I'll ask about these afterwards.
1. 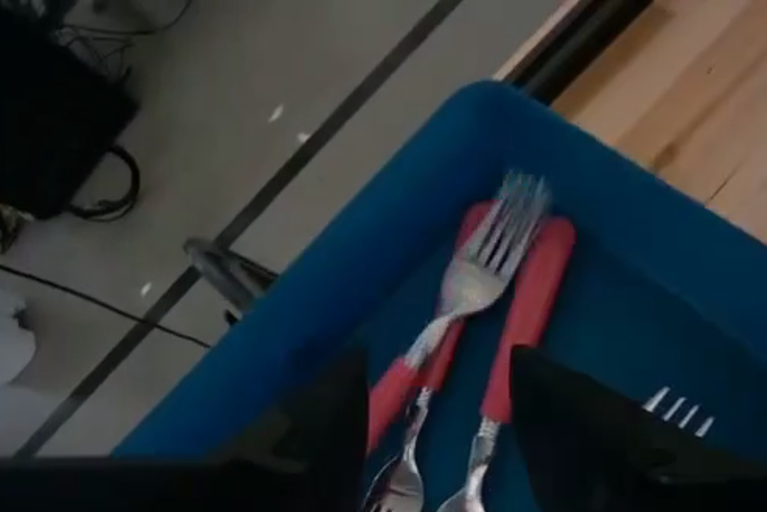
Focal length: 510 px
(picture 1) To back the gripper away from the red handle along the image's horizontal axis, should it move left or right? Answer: Left.
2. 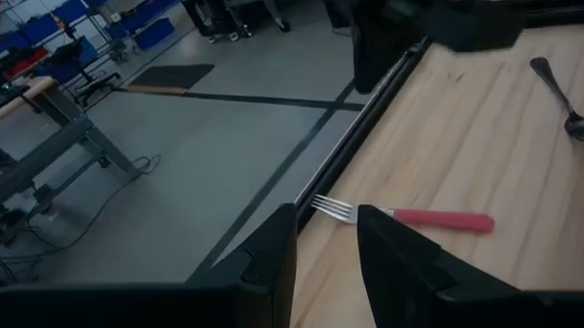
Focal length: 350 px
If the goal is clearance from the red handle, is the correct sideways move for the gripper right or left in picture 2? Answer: Left.
